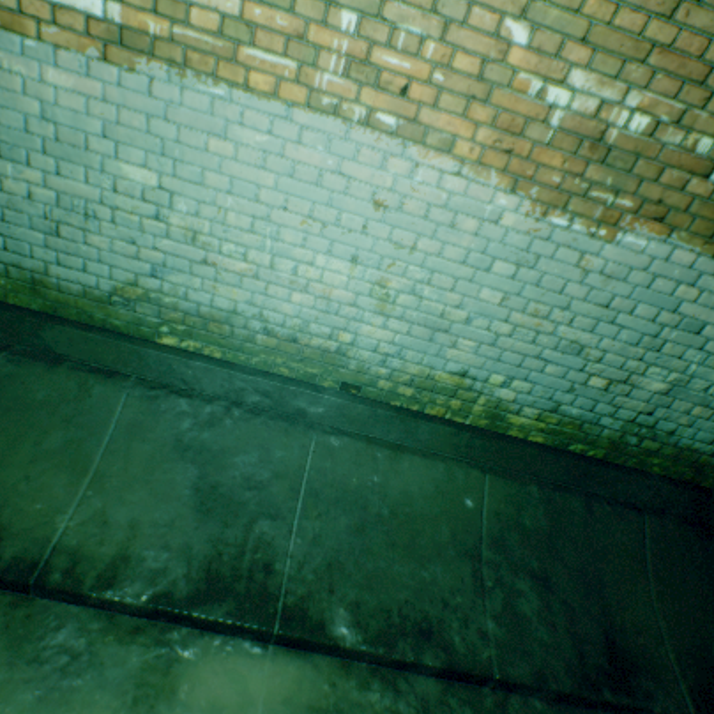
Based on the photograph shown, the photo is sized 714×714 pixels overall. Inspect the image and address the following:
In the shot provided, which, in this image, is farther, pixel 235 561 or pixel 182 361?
pixel 182 361

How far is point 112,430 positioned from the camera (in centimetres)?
352

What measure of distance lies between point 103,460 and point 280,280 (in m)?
1.53

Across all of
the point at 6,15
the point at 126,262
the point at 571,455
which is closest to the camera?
the point at 6,15

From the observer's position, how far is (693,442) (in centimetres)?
400

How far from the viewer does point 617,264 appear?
10.9 feet

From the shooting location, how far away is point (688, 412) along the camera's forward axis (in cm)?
387

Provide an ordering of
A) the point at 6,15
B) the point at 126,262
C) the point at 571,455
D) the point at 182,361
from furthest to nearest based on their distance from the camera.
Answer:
1. the point at 571,455
2. the point at 182,361
3. the point at 126,262
4. the point at 6,15

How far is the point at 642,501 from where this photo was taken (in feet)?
13.7

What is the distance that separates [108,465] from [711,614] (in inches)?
163

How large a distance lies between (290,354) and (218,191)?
1.11m

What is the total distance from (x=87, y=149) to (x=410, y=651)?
326cm

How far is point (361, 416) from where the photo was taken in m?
3.86

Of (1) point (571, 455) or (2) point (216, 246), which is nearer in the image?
(2) point (216, 246)

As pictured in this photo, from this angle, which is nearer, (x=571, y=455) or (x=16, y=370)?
(x=16, y=370)

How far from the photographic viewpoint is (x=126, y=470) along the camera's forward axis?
11.1 ft

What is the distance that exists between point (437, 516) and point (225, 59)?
293cm

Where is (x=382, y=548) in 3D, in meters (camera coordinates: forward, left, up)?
(3.51, -0.16, -1.22)

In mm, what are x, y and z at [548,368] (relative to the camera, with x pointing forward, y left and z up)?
(3726, -1260, -85)

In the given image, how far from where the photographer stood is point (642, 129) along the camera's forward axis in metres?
2.91

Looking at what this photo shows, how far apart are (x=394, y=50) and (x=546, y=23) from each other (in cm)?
70

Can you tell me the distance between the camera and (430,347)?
12.1ft

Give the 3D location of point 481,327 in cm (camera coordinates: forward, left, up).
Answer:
(359, -79, 17)
